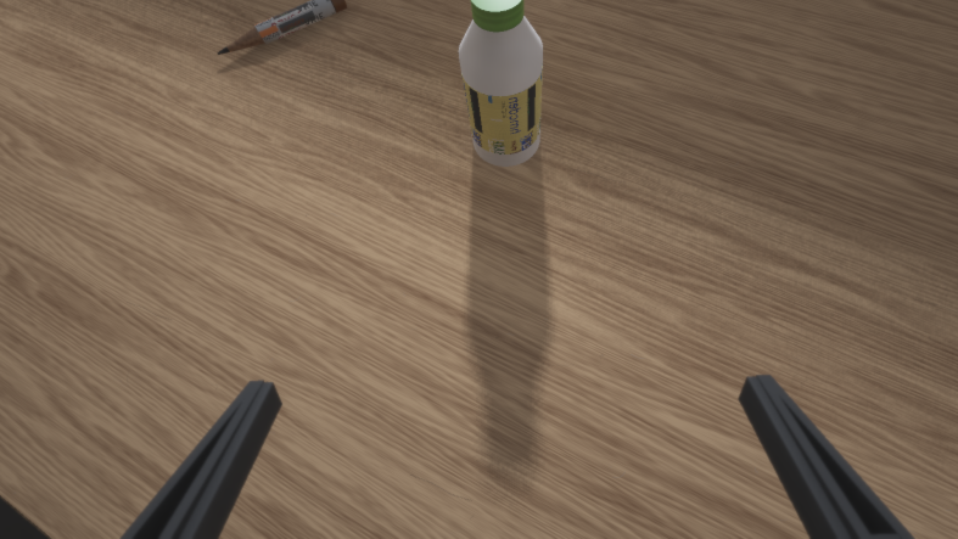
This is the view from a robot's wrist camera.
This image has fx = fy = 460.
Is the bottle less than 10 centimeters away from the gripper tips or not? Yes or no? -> No.
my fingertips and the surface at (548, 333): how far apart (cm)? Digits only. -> 21.4
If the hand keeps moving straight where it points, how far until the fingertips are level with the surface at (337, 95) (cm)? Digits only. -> 34.6
